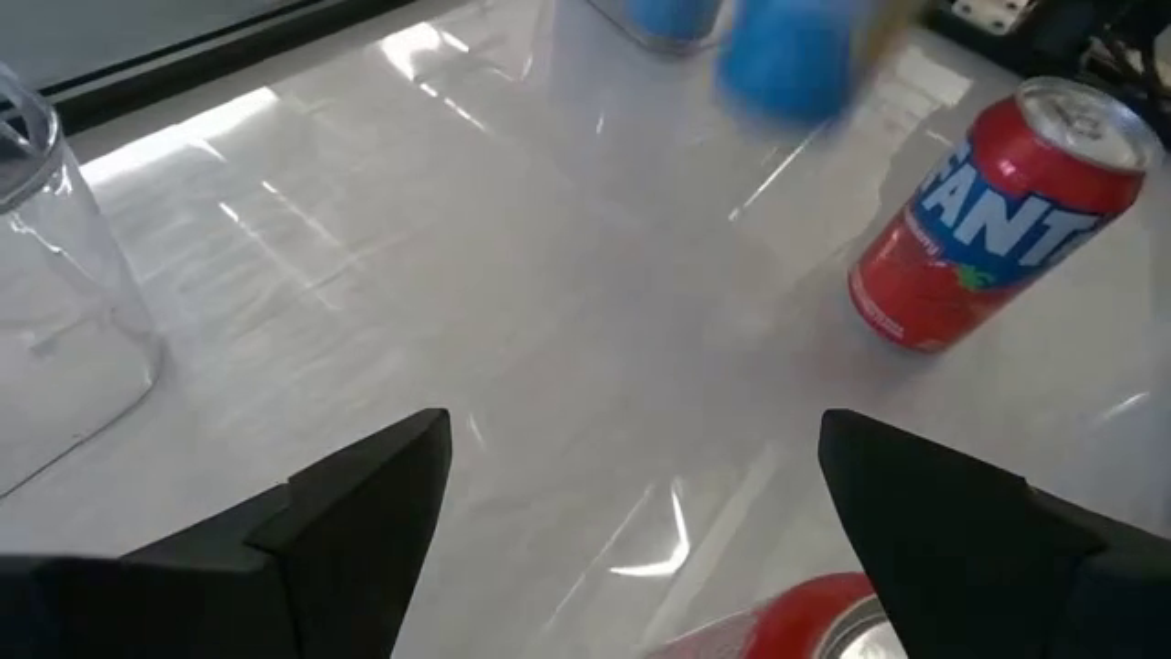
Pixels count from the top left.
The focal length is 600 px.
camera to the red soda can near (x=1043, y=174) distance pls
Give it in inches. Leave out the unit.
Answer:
8.5
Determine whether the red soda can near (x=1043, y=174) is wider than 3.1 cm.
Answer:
yes
